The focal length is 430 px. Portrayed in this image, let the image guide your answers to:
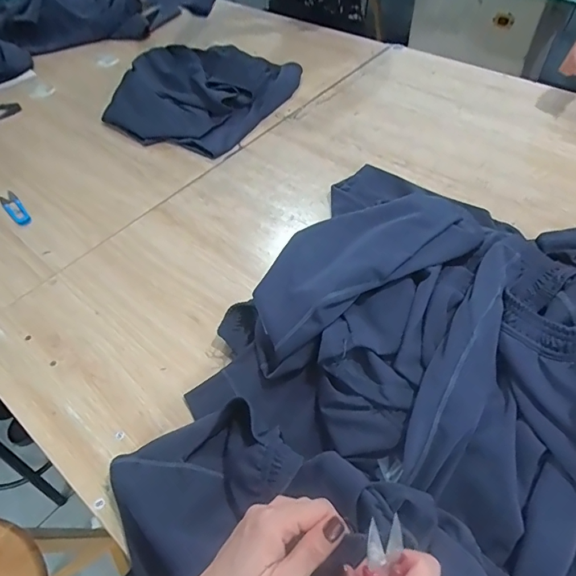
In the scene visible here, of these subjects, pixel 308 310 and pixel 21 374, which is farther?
pixel 21 374

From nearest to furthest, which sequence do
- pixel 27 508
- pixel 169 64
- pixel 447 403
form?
pixel 447 403 < pixel 169 64 < pixel 27 508

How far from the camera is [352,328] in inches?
18.99

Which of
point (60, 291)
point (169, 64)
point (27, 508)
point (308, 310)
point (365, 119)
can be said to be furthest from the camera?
point (27, 508)

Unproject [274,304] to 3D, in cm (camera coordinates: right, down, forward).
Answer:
(-1.7, 2.0, 52.9)

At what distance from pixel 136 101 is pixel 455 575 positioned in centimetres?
101.2

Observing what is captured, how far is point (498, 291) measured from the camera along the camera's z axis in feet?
1.540

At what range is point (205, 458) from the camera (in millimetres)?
454

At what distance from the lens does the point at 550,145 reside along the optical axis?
82.3 centimetres

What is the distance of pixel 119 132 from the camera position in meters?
0.927

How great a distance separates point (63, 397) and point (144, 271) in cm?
21.9

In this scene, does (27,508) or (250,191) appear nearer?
(250,191)

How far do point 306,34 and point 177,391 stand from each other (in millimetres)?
932

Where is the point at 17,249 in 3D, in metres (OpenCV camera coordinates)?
(-0.457, -0.065, 0.726)

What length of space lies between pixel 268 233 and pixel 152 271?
20.4 cm

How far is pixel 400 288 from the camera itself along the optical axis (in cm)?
50.5

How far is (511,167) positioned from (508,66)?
4.233ft

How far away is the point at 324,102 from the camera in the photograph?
0.971m

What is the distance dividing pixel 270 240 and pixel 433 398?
0.396 m

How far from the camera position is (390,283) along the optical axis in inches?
19.79

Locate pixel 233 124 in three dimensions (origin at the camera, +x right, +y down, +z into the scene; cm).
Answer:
(-11.7, -34.8, 91.4)

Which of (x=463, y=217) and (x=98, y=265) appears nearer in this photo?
(x=463, y=217)

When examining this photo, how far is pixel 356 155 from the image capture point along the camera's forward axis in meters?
0.848
